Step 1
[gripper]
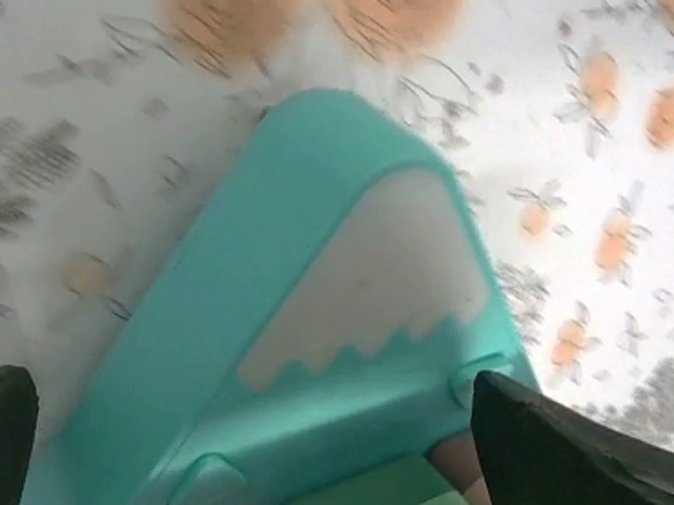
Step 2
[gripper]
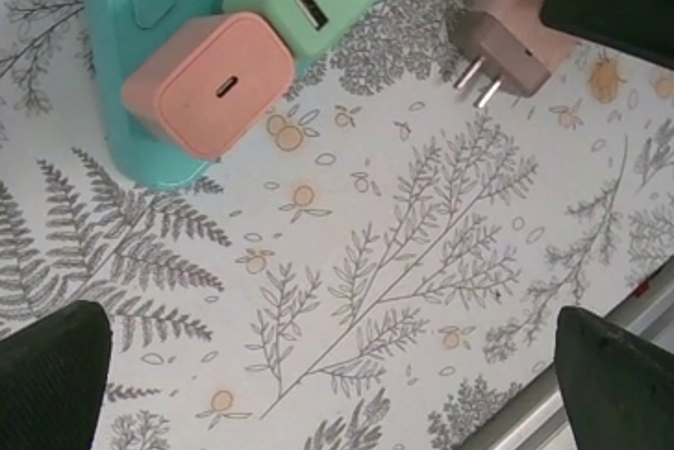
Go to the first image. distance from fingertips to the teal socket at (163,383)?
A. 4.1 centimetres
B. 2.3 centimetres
B

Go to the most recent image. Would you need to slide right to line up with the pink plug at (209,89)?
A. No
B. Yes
A

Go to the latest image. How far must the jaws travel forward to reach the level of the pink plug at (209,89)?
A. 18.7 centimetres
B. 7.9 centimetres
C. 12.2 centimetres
B

